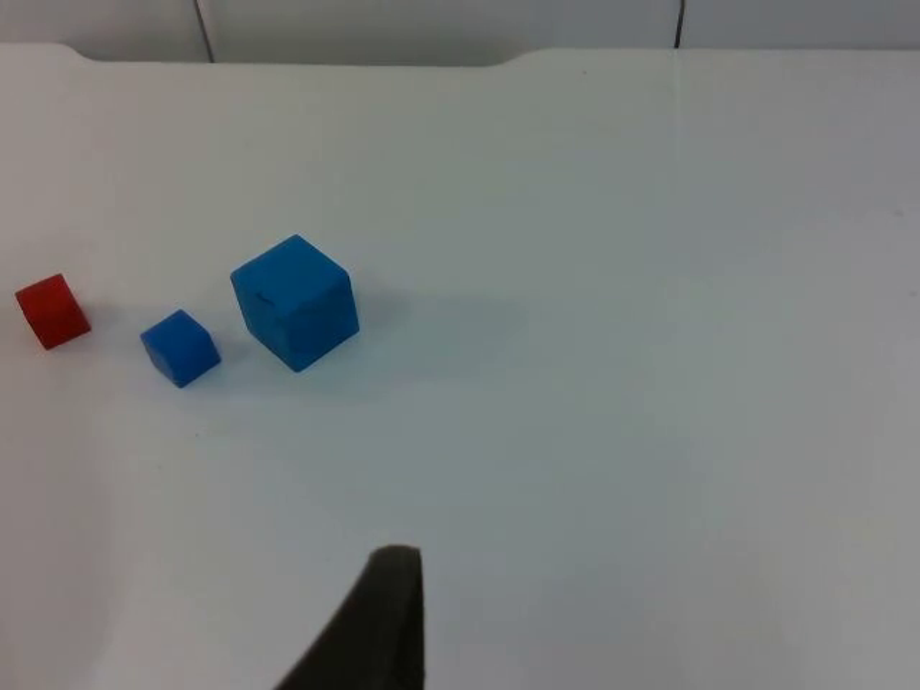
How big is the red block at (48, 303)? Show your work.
Actual size ≈ 3.8 cm
Edge pixels: (38, 282), (67, 340)
Size in the image = √((67 − 38)² + (340 − 282)²) = 65 px
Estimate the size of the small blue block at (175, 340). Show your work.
Actual size ≈ 3.7 cm
Edge pixels: (163, 321), (199, 376)
Size in the image = √((199 − 163)² + (376 − 321)²) = 66 px
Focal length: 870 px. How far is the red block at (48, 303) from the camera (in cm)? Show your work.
Depth = focal length × actual size ÷ size in the image = 870 × 3.8 ÷ 65 = 50.9 cm
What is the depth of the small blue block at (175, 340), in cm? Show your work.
Depth = focal length × actual size ÷ size in the image = 870 × 3.7 ÷ 66 = 48.8 cm
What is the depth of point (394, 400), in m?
0.496
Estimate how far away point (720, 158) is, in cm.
62.7
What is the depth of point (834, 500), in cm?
44.0
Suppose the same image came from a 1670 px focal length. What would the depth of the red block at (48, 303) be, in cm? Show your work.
Depth = focal length × actual size ÷ size in the image = 1670 × 3.8 ÷ 65 = 97.6 cm
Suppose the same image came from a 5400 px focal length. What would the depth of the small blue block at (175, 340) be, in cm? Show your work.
Depth = focal length × actual size ÷ size in the image = 5400 × 3.7 ÷ 66 = 302.7 cm
